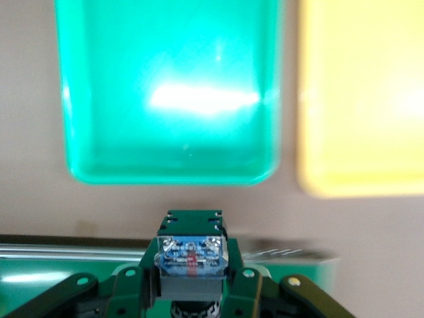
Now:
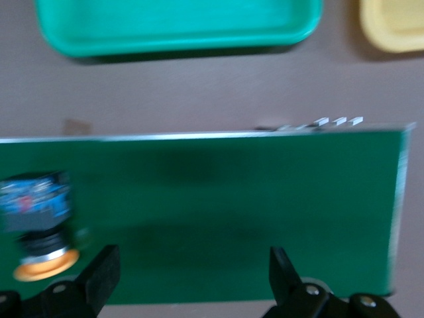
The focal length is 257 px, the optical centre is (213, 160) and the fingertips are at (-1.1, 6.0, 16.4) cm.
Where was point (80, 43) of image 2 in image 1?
[96, 174]
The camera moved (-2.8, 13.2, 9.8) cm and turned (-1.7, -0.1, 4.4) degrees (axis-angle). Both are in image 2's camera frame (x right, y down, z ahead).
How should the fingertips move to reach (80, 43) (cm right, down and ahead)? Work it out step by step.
In image 1: (96, 174)
Lens distortion: small
Corrected for the turn = (96, 174) rotated by (1.7, 0.1, -4.4) degrees = (98, 175)
Parallax in y = 175 − 43 = 132 px
Pixels from centre = 175 − 160 = 15 px
Depth = (focal length × move down − pixels from centre × move ahead) ÷ parallax = (257 × 13.2 − 15 × 9.8) ÷ 132 = (3392.4 − 147) ÷ 132 = 3245.4 ÷ 132 = 24.6 cm
Right of the camera ≈ -12.9 cm
Down from the camera ≈ -11.3 cm
From the fingertips = (right, down, depth) − fingertips = (-12.9, -11.3, 24.6) − (-1.1, 6.0, 16.4) = (-11.8, -17.3, 8.2) cm
Is that point where the fingertips would close? no
